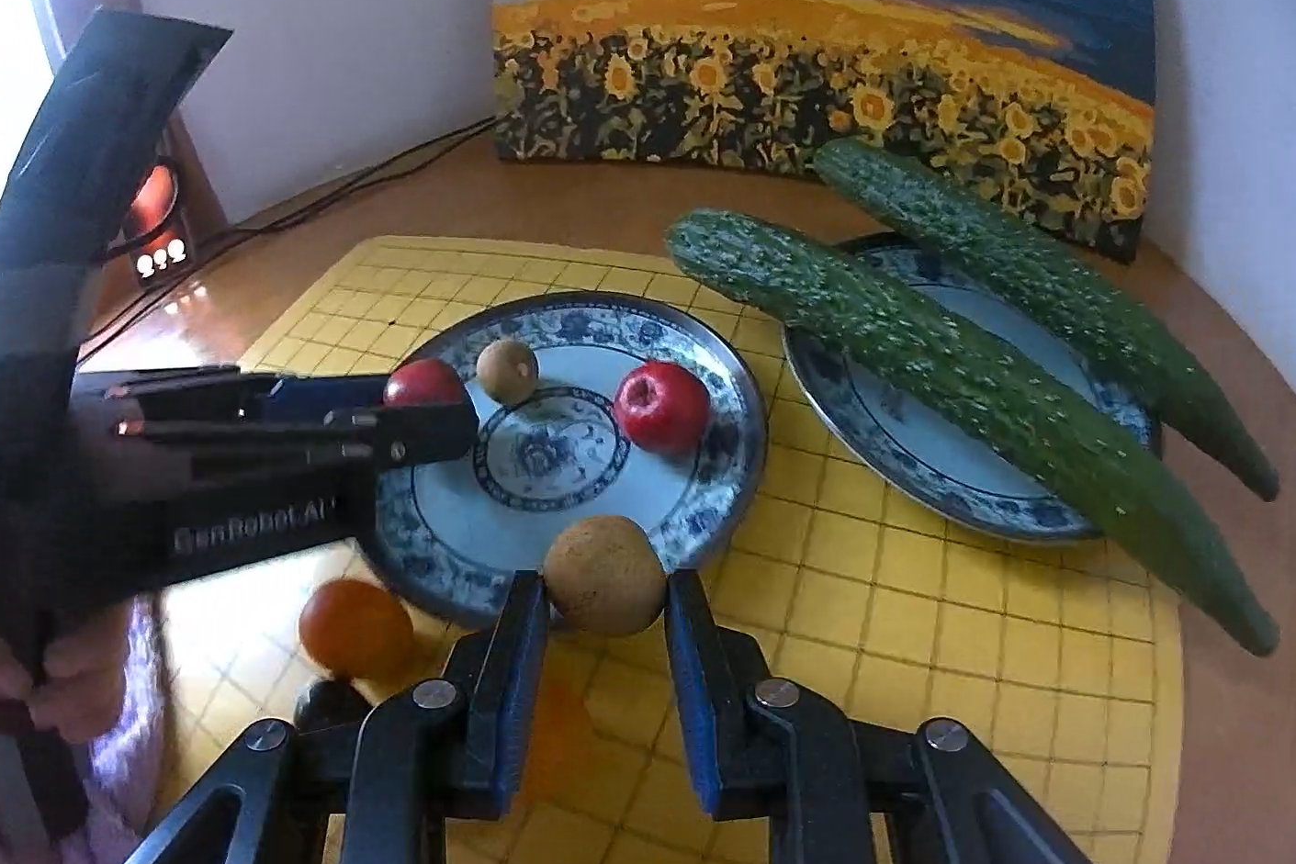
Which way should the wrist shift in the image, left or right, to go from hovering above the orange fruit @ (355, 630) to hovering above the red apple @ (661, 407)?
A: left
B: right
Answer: B
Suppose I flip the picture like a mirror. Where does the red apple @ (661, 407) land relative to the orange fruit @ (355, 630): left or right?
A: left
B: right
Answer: A
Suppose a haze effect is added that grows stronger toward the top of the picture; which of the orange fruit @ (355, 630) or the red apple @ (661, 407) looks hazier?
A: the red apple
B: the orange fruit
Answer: A
